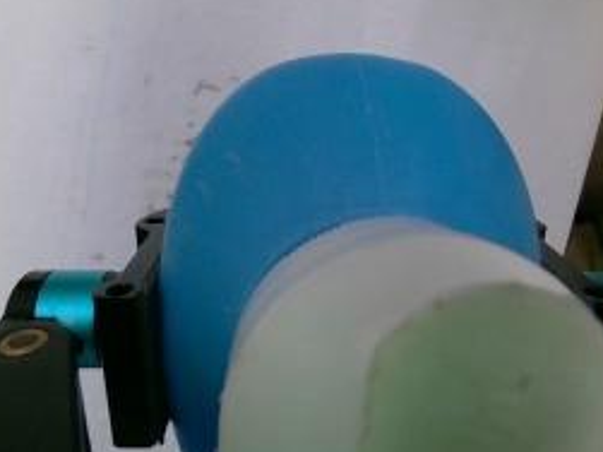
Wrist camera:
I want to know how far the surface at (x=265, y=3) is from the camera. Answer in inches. ~12.0 in
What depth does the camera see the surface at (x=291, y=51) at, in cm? ~30.8 cm
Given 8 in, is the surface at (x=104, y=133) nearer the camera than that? no
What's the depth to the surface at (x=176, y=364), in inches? ~3.4 in
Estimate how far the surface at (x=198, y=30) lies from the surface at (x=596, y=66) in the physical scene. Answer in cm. ~24.0 cm
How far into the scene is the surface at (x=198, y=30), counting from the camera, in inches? ~11.9 in
